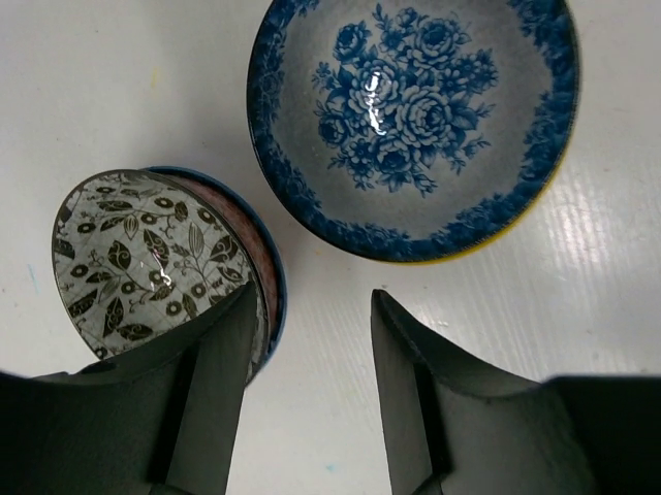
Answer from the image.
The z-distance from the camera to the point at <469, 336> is 227 mm.
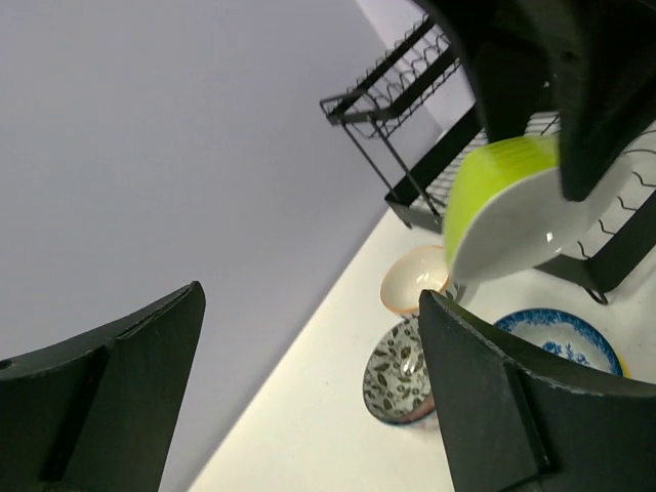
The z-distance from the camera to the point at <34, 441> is 65 mm.
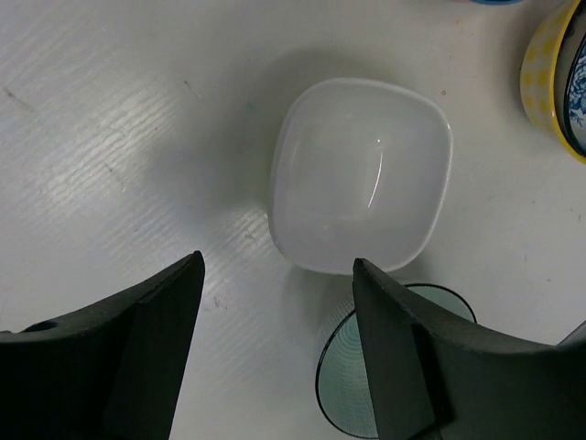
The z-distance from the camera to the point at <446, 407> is 61 mm.
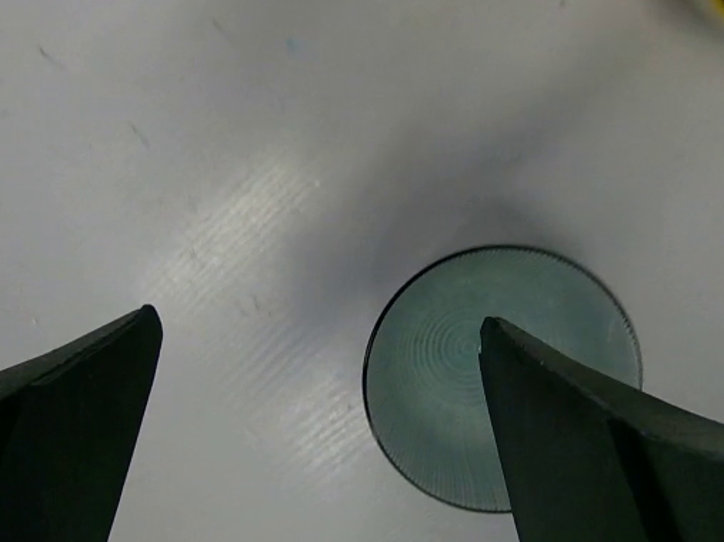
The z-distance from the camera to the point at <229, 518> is 297 mm.
